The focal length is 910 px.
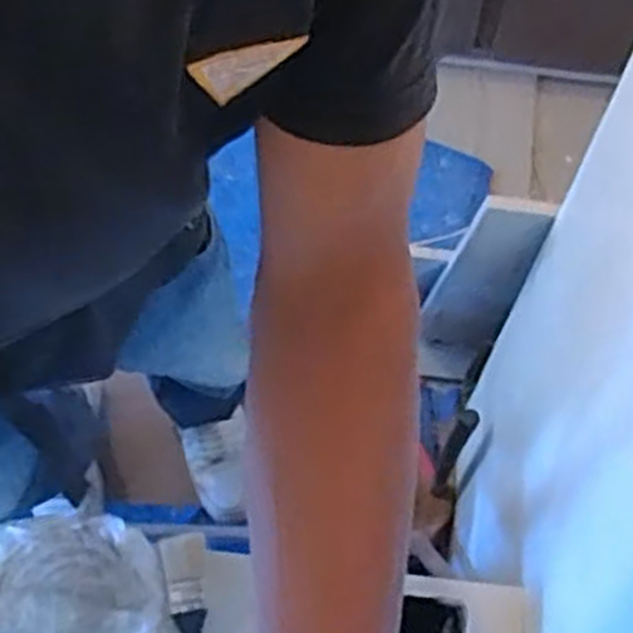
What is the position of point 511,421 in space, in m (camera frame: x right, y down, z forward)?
(0.222, 0.118, 1.029)

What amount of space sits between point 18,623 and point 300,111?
29.66 inches

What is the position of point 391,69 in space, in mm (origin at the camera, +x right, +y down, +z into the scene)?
(26, -85, 311)

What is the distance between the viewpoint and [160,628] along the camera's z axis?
901mm

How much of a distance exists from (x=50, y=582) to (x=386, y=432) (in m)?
0.67

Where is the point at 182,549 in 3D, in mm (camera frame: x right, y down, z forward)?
(-131, 230, 926)

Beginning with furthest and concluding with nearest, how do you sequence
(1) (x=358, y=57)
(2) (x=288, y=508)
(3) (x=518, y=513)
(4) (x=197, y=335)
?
(3) (x=518, y=513)
(4) (x=197, y=335)
(2) (x=288, y=508)
(1) (x=358, y=57)

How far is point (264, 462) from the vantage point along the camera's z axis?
1.214 ft

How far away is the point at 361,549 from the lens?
0.35 m

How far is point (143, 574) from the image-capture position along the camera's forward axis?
0.92 metres

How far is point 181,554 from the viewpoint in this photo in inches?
36.43

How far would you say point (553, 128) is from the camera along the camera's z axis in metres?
2.04

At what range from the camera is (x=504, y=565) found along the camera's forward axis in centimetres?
96.9

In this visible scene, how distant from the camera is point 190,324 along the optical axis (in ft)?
2.38

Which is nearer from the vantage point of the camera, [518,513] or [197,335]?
[197,335]

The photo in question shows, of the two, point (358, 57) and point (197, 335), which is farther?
point (197, 335)

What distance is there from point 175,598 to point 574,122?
1.48 meters

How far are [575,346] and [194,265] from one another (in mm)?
335

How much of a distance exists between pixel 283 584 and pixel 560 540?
0.47 meters

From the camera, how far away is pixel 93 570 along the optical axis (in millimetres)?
920

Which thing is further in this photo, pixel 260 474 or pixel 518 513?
pixel 518 513

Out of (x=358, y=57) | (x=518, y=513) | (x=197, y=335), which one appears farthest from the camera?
(x=518, y=513)

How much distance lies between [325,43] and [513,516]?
2.564ft
